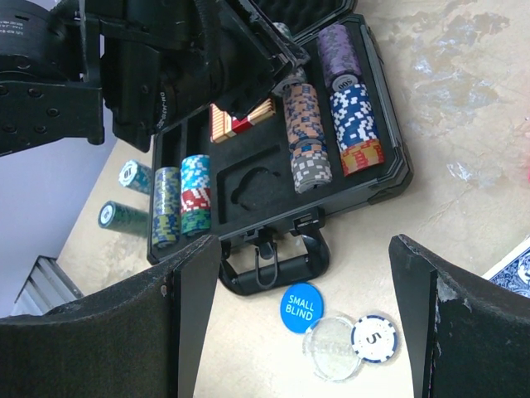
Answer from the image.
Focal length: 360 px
What is the projected distance from the fingertips to the case lid @ x=307, y=16 along the approach direction? [centimeters]
36.4 centimetres
Which way is the case lid @ x=307, y=16 from the fingertips, left or right, and how far? [centimeters]
right 0.1 centimetres
